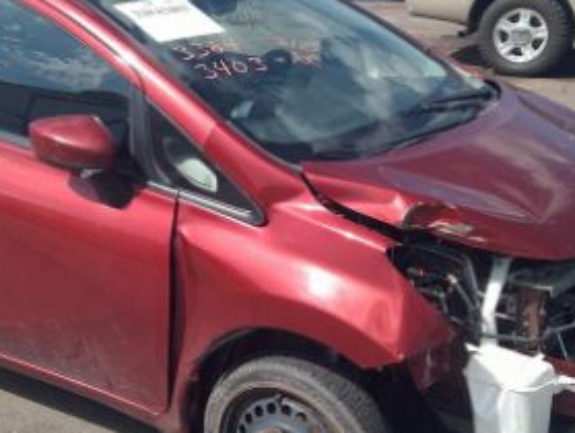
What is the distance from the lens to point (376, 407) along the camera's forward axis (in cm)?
282

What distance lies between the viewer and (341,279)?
2733 millimetres

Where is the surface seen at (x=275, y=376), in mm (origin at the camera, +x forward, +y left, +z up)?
(2875, 37, -457)

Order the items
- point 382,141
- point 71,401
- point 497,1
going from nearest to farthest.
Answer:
point 382,141
point 71,401
point 497,1

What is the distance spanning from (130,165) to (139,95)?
0.70 ft

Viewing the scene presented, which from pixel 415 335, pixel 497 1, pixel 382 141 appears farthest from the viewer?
pixel 497 1

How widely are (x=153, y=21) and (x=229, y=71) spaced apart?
0.31 metres

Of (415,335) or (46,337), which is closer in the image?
(415,335)

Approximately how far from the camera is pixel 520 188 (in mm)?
3034

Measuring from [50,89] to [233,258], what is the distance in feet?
2.95

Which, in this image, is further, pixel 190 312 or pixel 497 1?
pixel 497 1

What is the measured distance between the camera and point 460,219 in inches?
110

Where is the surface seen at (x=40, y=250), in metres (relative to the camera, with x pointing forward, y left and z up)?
(3.19, 0.80, -0.11)

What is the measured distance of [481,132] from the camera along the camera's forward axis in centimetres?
342

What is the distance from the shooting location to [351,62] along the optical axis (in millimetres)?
3649

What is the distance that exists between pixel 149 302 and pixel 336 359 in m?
0.60

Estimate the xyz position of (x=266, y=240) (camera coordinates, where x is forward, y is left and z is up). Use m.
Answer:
(2.85, 0.06, -0.07)

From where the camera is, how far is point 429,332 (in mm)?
2668

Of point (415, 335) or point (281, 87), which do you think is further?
point (281, 87)

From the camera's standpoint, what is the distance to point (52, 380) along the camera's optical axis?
341 centimetres

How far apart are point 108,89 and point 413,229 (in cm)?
105

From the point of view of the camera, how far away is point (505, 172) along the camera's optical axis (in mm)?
3122

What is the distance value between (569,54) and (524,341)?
8252 millimetres
